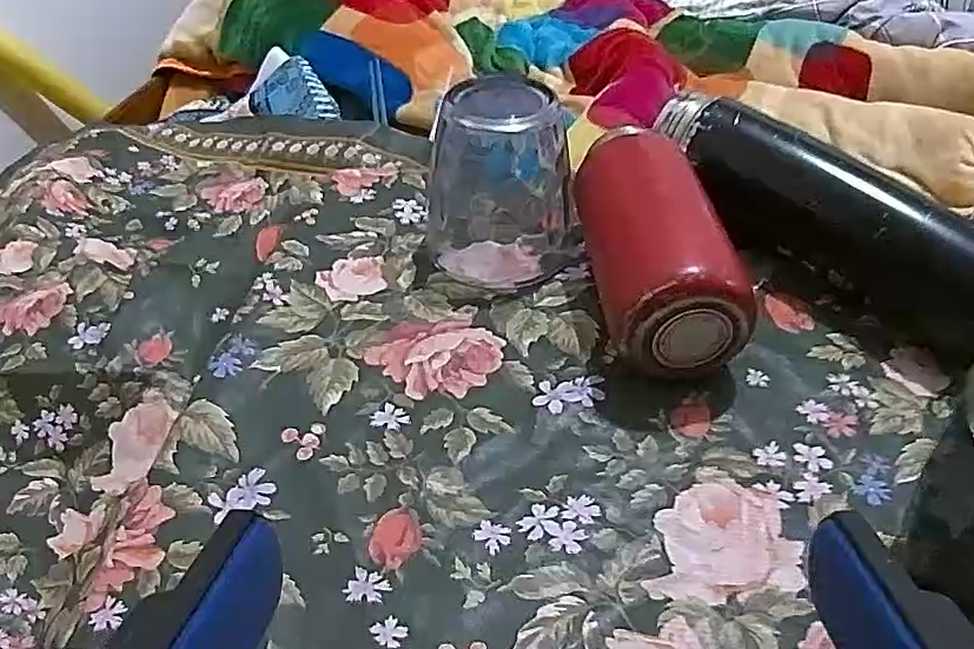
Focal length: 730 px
In which horizontal direction must the red flask at [664, 264] be translated to be centred in the frame?
Answer:
Left
Is the red flask at [664, 264] narrow enough to grasp if the fingers open to 10 cm?
Answer:
Yep
